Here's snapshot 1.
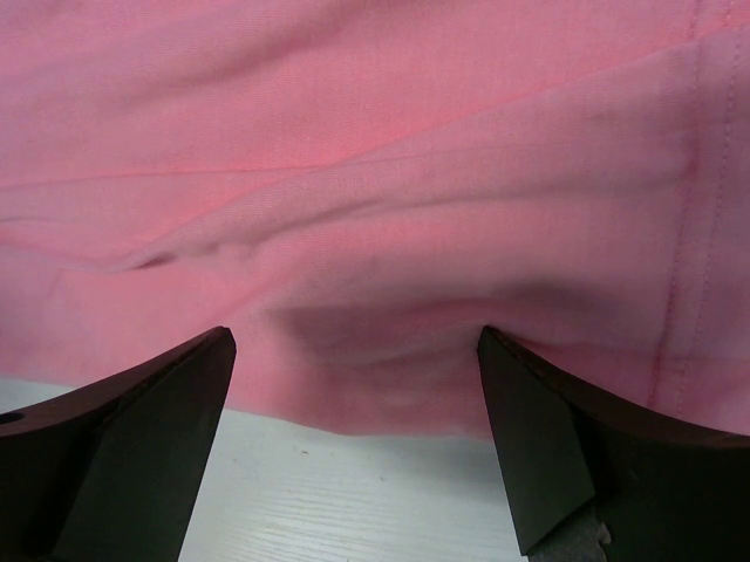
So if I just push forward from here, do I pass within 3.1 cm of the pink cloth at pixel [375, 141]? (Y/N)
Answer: N
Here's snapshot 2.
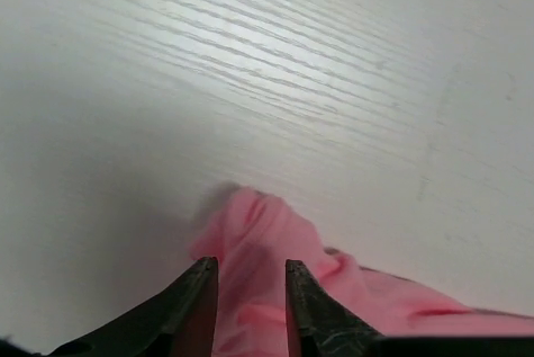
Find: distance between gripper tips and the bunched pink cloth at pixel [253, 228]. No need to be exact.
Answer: 4 cm
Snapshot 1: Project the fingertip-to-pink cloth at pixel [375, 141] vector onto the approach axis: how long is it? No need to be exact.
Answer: 4 cm
